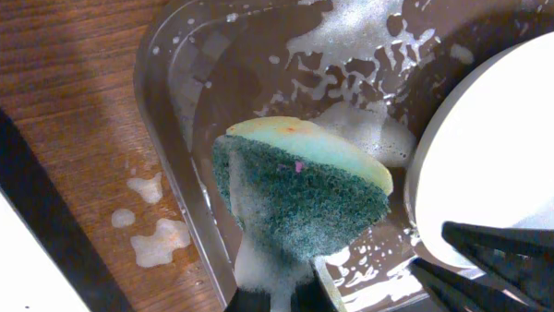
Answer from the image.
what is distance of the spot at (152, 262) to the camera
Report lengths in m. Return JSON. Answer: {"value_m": 0.200}
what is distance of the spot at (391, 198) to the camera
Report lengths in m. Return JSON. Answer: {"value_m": 0.223}
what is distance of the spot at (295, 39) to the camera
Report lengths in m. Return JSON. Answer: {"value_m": 0.162}
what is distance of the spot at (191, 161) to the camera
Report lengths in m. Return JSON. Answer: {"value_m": 0.175}
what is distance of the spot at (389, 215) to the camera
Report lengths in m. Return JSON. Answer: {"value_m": 0.230}
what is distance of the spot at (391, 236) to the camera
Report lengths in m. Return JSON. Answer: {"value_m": 0.240}
